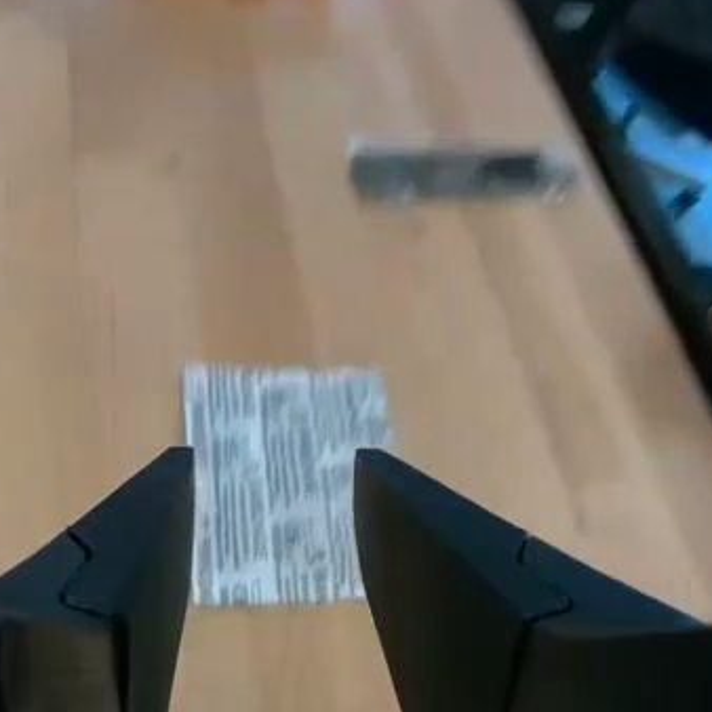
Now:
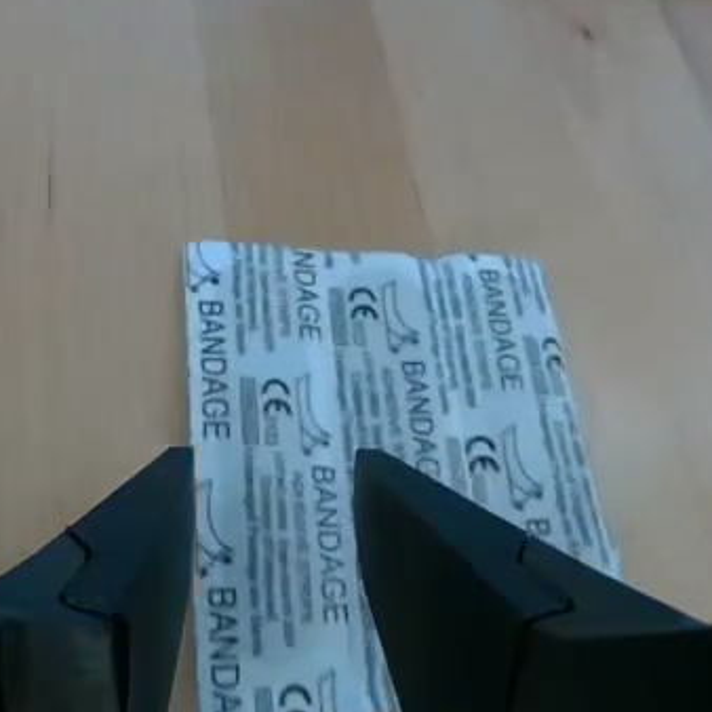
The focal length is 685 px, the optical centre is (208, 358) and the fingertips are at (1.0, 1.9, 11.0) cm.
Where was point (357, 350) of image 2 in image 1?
[275, 423]
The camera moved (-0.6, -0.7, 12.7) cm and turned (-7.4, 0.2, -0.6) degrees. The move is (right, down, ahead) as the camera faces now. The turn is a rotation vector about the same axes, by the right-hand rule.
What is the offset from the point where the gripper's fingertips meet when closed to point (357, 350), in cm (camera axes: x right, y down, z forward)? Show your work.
Same point in image 1: (275, 423)
Lens distortion: small
Corrected for the turn = (275, 423) rotated by (7.4, -0.2, 0.6) degrees = (272, 335)
Parallax in x = 272 - 357 = -85 px
Pixels from centre = 272 - 208 = 64 px
Depth = (focal length × move right - pixels from centre × move ahead) / parallax = (685 × (-0.6) - 64 × 12.7) / (-85) = (-411 - 812.8) / (-85) = -1223.8 / (-85) = 14.4 cm
Right of the camera = (x - centre x) × depth / focal length = (357 - 208) × 14.4 / 685 = 3.1 cm
Down from the camera = (y - centre y) × depth / focal length = (350 - 358) × 14.4 / 685 = -0.2 cm
From the fingertips = (right, down, depth) - fingertips = (3.1, -0.2, 14.4) - (1.0, 1.9, 11.0) = (2.1, -2.1, 3.4) cm
If I closed now, would that point be between the fingertips? no
